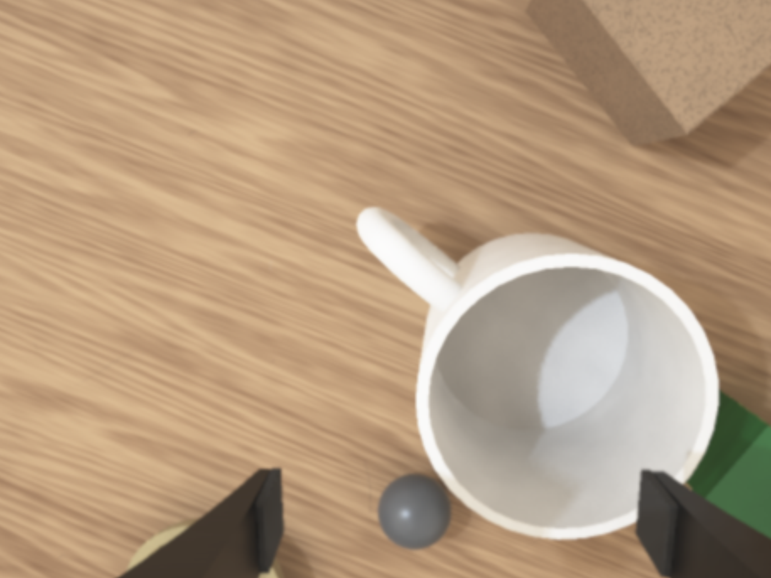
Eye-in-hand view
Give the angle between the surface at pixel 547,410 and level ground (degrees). 0 degrees
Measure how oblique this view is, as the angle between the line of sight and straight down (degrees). 10 degrees
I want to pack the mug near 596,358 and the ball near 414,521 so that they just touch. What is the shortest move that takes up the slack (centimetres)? 2.6 cm
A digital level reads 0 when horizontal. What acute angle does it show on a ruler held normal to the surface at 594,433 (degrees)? 0 degrees
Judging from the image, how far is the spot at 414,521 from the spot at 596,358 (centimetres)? 9.3 cm
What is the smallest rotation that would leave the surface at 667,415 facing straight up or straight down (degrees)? 90 degrees
